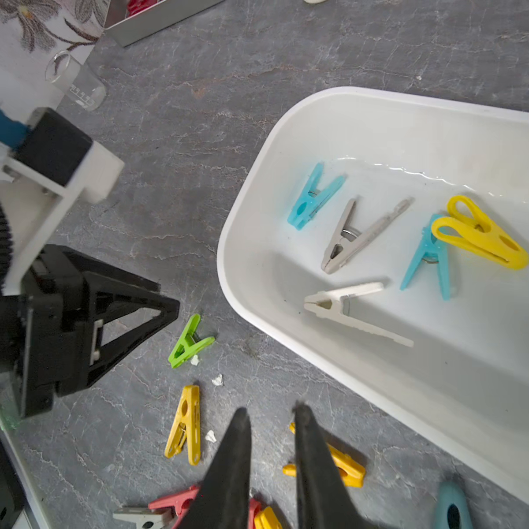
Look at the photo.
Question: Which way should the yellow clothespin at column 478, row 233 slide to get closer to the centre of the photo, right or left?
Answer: left

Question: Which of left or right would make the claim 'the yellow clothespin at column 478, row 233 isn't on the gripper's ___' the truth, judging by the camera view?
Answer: left

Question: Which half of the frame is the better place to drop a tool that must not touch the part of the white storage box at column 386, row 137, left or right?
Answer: left

